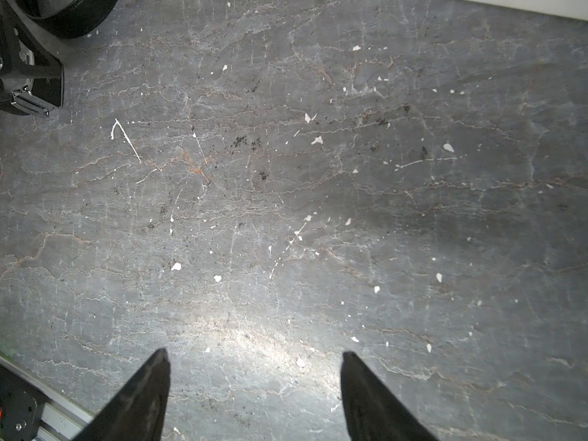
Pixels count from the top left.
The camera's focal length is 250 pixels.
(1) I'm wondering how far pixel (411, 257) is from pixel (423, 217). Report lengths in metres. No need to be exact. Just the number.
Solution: 0.03
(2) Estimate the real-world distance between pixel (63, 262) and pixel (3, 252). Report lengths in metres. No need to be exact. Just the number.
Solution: 0.11
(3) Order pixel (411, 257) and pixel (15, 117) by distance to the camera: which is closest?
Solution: pixel (411, 257)
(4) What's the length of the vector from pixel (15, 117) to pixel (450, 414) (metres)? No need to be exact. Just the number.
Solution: 0.62
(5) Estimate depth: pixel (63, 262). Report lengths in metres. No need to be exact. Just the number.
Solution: 0.28
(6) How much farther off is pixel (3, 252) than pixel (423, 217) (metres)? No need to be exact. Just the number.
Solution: 0.06
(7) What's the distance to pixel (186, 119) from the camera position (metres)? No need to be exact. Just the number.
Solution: 0.27
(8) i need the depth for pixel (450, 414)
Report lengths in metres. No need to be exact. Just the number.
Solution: 0.23
